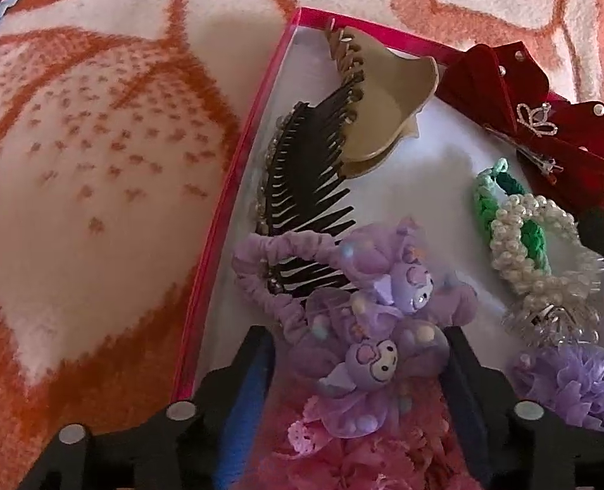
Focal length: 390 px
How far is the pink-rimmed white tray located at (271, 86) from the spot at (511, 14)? 11.5 inches
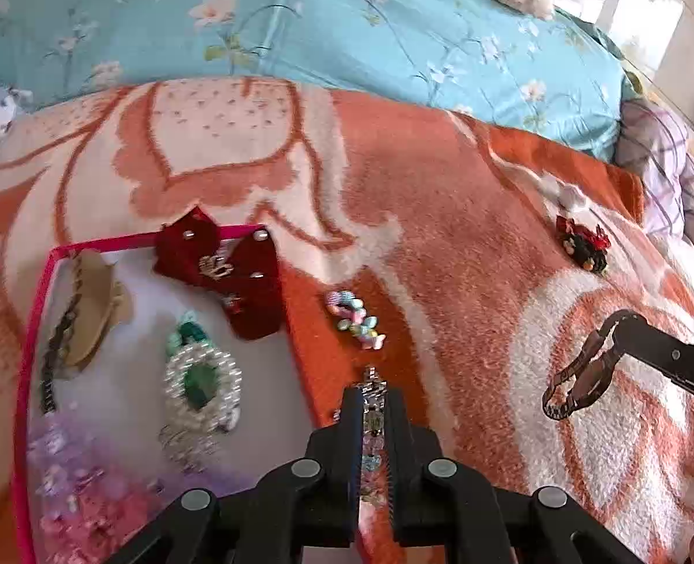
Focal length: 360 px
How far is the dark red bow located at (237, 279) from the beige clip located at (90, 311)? 4.7 inches
